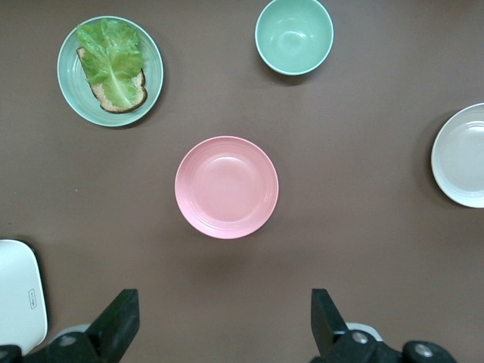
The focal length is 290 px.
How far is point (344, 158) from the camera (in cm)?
57.2
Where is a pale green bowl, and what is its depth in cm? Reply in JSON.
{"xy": [295, 33], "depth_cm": 53.6}
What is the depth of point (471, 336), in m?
0.60
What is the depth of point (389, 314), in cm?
60.2
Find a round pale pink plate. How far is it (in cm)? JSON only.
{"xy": [225, 181], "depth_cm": 57.8}
